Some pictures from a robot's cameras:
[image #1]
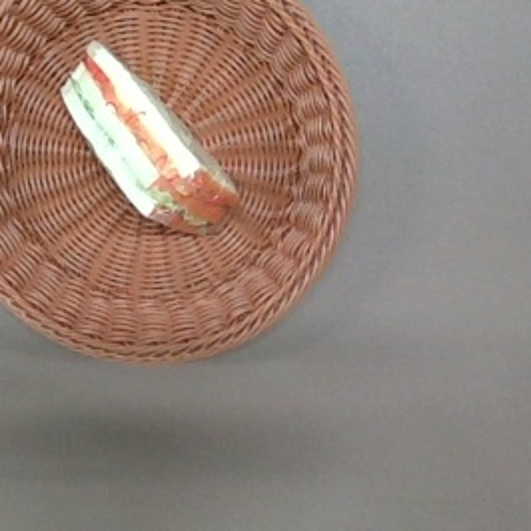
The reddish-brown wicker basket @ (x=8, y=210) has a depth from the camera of 579 mm.
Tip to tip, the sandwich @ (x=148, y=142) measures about 147 mm.
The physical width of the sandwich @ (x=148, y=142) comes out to 56 mm.
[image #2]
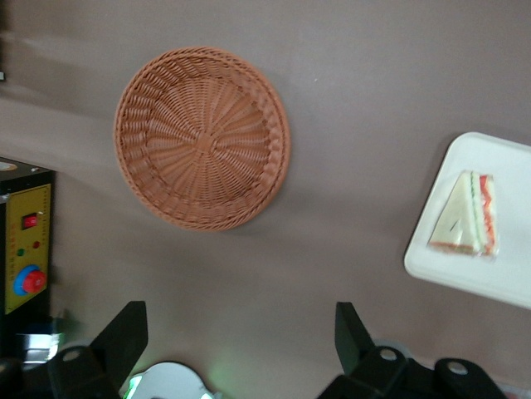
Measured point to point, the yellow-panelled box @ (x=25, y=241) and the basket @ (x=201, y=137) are 366 mm apart.
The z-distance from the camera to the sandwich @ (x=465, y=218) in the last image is 552 mm.
